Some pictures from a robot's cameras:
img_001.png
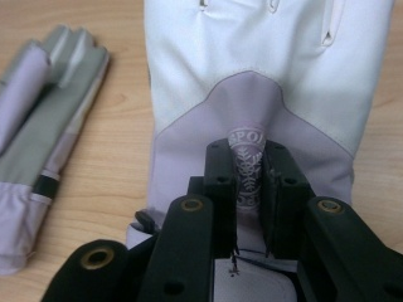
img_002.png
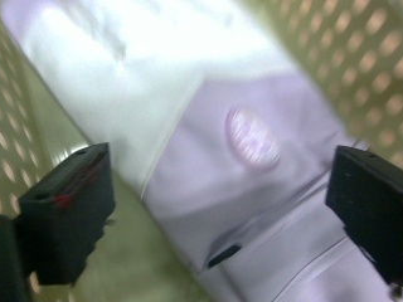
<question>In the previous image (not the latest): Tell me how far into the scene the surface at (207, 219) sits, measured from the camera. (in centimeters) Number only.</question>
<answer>6.5</answer>
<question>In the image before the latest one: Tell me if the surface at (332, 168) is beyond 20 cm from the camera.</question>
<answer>no</answer>
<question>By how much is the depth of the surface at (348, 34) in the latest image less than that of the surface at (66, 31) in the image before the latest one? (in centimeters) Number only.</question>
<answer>13.9</answer>
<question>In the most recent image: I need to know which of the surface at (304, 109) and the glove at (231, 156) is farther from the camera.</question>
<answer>surface at (304, 109)</answer>
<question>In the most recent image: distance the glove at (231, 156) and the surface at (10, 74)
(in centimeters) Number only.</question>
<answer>13.2</answer>
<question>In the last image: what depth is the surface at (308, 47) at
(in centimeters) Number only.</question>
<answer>20.1</answer>
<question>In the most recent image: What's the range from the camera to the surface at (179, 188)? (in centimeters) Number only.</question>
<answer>9.8</answer>
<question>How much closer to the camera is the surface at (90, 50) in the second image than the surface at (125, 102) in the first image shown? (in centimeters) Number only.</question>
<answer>16.4</answer>
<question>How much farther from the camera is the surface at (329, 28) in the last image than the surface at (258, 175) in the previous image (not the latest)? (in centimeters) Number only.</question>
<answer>8.8</answer>
